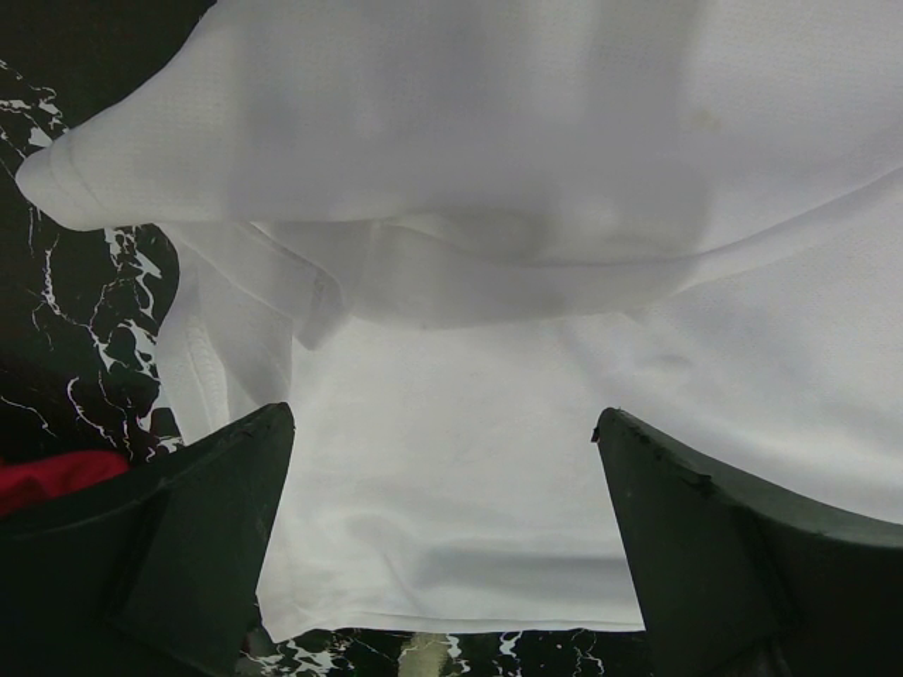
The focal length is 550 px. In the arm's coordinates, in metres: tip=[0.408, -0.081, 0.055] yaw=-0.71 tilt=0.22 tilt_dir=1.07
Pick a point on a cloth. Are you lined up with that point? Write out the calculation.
Cloth: at (469, 226)
Going straight down, the gripper lands at: (454, 326)
Offset right in the image ≈ 0.004 m
Offset up in the image ≈ 0.037 m
Image right, in the arm's axes = (cos(yaw), sin(yaw)) = (cos(-0.71), sin(-0.71)) = (0.758, -0.652)
Image up, in the arm's axes = (-sin(yaw), cos(yaw)) = (0.652, 0.758)
Move = offset right * image right + offset up * image up = 0.004 * (0.758, -0.652) + 0.037 * (0.652, 0.758) = (0.027, 0.025) m
Target = tip + move = (0.408, -0.081) + (0.027, 0.025) = (0.435, -0.056) m
Length of the move = sqrt(0.027^2 + 0.025^2) = 0.037 m
Lined up (within 0.02 m)? 0.037 >= 0.02, so no
